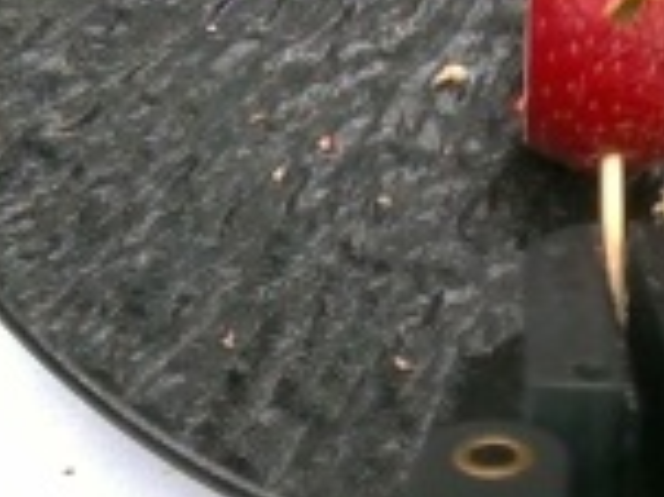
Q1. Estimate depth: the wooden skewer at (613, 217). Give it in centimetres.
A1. About 9.9 centimeters from the camera.

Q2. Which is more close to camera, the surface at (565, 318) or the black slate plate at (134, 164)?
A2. The surface at (565, 318) is closest.

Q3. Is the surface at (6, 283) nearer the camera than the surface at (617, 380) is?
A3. No

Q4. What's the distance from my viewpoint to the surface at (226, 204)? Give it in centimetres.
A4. Somewhere near 12.0 centimeters.

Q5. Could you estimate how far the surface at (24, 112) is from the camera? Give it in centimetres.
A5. Looks like 12.2 centimeters.

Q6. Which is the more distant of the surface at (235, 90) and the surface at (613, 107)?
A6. The surface at (235, 90) is more distant.

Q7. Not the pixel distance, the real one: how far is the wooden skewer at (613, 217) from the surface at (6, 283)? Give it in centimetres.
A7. ~6.7 centimeters

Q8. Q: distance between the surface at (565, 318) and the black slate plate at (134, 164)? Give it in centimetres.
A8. ~6.0 centimeters

